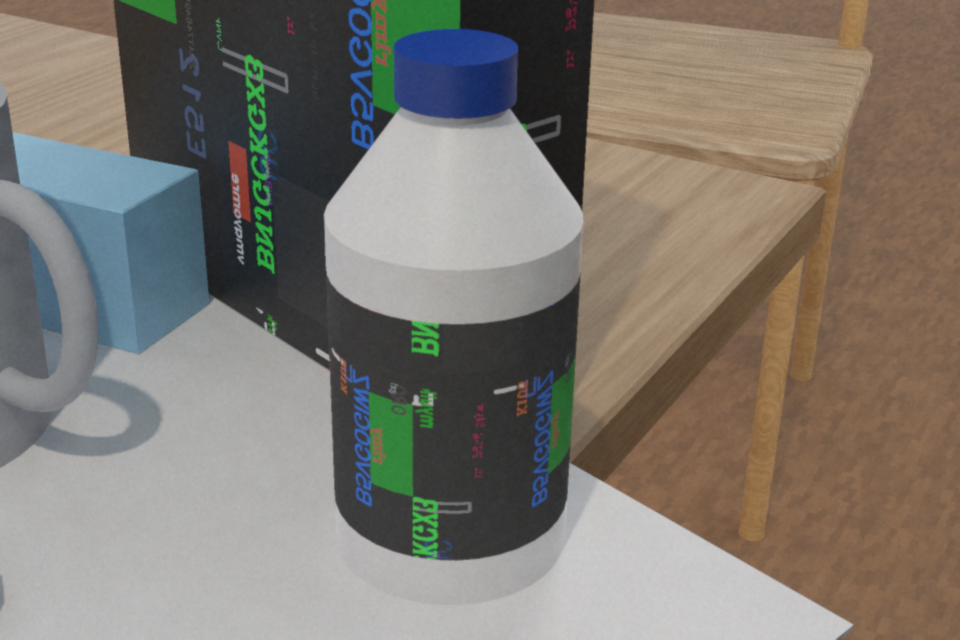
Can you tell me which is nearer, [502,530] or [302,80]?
[502,530]

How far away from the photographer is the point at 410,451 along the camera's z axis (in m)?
0.347

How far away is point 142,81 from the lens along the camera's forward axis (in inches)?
20.26

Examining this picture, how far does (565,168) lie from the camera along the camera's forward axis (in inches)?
16.59

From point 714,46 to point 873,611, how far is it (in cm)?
67.3

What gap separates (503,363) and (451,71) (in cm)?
7.2

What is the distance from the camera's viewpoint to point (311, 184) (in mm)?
449

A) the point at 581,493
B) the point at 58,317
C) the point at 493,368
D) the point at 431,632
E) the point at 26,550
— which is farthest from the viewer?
the point at 58,317

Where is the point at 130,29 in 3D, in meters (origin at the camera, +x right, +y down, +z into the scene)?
(-0.130, -0.108, 0.509)

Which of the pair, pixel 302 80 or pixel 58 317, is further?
pixel 58 317

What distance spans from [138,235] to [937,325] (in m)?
1.717

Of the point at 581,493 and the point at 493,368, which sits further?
the point at 581,493

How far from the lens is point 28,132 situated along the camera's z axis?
68.6 cm

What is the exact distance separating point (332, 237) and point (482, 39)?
2.40 inches

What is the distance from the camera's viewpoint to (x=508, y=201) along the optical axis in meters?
0.327

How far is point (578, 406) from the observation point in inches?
18.27

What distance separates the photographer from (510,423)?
0.346 m

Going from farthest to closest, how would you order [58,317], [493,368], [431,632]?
[58,317] > [431,632] > [493,368]

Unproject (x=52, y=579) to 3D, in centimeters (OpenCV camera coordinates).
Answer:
(-11.7, 7.1, 37.5)

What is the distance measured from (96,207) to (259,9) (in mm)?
88

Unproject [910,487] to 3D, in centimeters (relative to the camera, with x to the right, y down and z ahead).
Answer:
(51.3, 19.9, 163.0)

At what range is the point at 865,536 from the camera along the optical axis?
1543mm

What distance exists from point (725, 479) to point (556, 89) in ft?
4.225
